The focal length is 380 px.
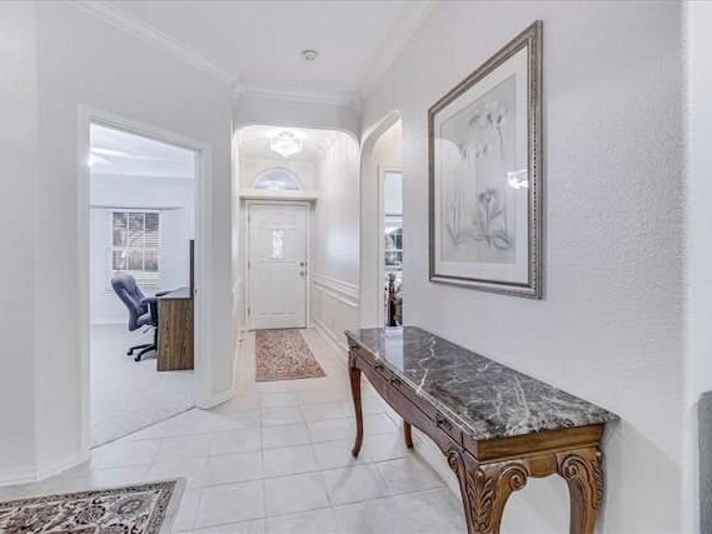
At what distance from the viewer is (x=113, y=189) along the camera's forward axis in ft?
20.5

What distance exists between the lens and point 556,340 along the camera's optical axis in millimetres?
1287

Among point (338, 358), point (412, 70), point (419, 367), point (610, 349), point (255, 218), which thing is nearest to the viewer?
point (610, 349)

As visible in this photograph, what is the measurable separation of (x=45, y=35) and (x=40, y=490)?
2.41 m

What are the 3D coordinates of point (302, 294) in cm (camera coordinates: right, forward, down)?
(-90, 623, 46)

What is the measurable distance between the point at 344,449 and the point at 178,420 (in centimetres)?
129

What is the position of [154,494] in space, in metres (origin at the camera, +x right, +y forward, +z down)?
(-1.02, 1.87, 1.15)

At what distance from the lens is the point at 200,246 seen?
2938mm

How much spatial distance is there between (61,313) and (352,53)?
255cm

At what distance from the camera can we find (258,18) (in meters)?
2.31

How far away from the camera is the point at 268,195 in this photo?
572 cm

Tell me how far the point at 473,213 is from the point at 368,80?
199 centimetres

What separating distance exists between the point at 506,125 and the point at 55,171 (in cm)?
234

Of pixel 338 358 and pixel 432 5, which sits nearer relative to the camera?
pixel 432 5

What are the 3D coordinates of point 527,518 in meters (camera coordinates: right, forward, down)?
(0.66, 1.47, 0.97)

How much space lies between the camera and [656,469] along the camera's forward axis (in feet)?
3.24

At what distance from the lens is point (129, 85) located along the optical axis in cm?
241

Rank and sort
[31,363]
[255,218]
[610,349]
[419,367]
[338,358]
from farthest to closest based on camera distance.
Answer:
[255,218] → [338,358] → [31,363] → [419,367] → [610,349]

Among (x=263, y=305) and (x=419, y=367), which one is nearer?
(x=419, y=367)

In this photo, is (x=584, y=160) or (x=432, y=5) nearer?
(x=584, y=160)

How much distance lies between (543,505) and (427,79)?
7.02 feet

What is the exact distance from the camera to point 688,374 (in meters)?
0.93

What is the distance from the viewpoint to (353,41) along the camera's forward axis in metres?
2.60
